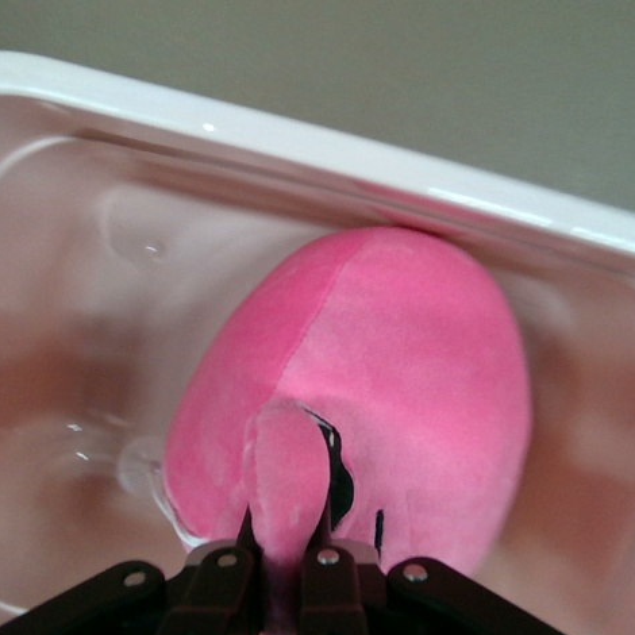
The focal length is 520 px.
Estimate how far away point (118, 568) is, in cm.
11.1
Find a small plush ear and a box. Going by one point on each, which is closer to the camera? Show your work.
Small plush ear: pixel (287, 466), depth ~ 13.0 cm
Box: pixel (88, 216), depth ~ 27.8 cm
Depths: 13.0 < 27.8
Answer: small plush ear
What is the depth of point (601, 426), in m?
0.28
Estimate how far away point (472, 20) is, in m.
0.28
